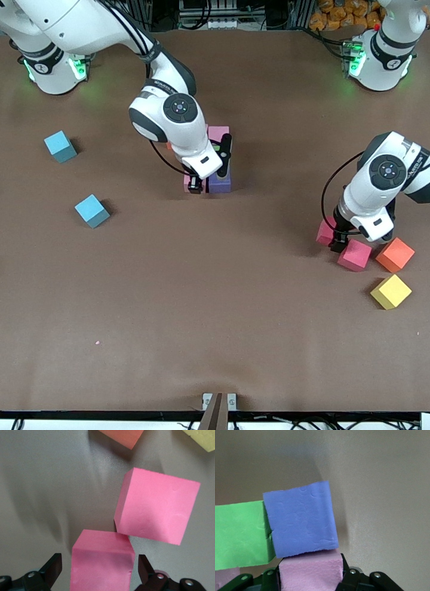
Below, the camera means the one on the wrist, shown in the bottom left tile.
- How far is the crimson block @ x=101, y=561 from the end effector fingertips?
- 1.8 in
